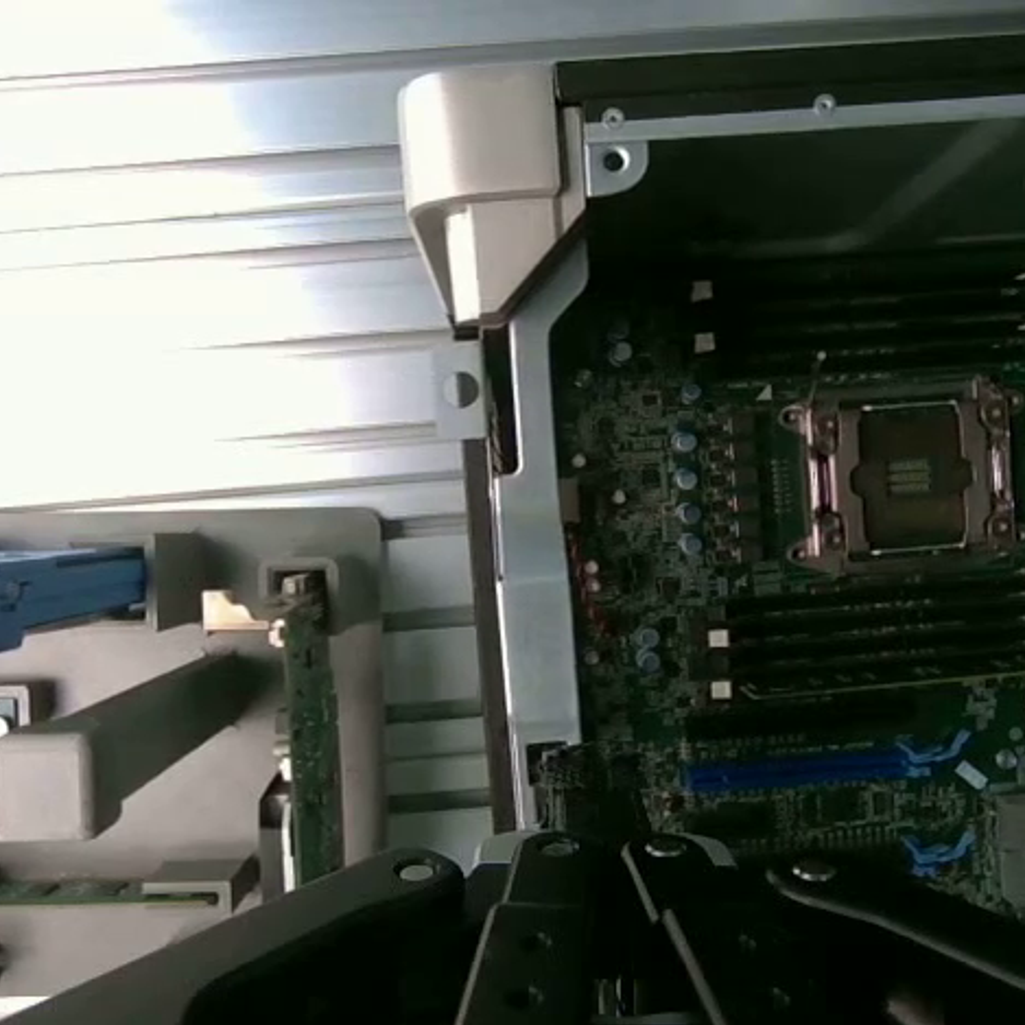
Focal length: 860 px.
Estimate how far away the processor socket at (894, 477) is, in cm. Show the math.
True size ≈ 8.4 cm
Edges: (807, 483), (1010, 470)
Size in the image = √((1010 − 807)² + (483 − 470)²) = 203 px
Depth = focal length × true size / size in the image = 860 × 8.4 / 203 = 35.6 cm
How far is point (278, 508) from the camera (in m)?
0.363
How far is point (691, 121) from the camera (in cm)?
19.9
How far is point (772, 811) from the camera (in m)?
0.355
